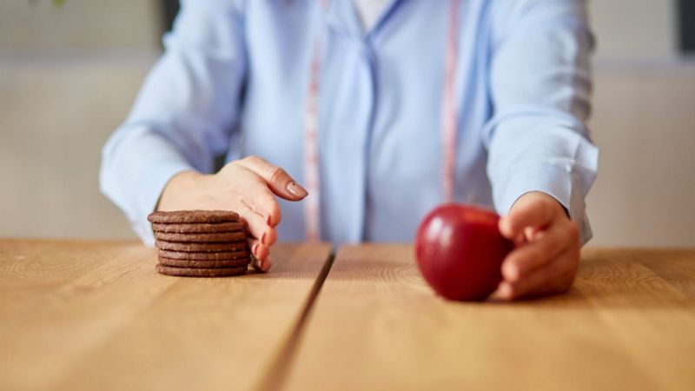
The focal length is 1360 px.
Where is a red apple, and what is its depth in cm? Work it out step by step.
Location: (461, 251)
Opposite edges: (444, 204), (479, 300)
Span in the image = √((479 − 444)² + (300 − 204)²) = 102 px
Actual span ≈ 7.5 cm
Depth = focal length × actual span ÷ span in the image = 1360 × 7.5 ÷ 102 = 100.0 cm
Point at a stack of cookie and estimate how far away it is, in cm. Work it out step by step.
Location: (200, 243)
Opposite edges: (155, 236), (248, 250)
Span in the image = √((248 − 155)² + (250 − 236)²) = 94 px
Actual span ≈ 7.7 cm
Depth = focal length × actual span ÷ span in the image = 1360 × 7.7 ÷ 94 = 111.4 cm
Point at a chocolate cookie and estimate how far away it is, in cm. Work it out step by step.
Location: (199, 228)
Opposite edges: (152, 228), (245, 227)
Span in the image = √((245 − 152)² + (228 − 227)²) = 93 px
Actual span ≈ 7.5 cm
Depth = focal length × actual span ÷ span in the image = 1360 × 7.5 ÷ 93 = 109.7 cm
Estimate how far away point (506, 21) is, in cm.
154.7
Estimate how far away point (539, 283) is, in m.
1.012
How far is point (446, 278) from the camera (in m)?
0.993
